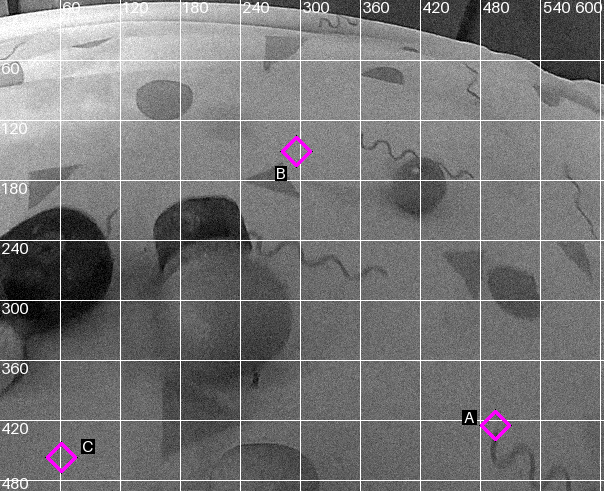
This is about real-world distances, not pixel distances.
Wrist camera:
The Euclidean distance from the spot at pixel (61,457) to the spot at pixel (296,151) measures 183 millimeters.
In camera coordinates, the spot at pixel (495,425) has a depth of 148 millimeters.
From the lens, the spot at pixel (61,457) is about 110 millimeters away.
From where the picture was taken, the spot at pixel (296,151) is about 249 millimeters away.
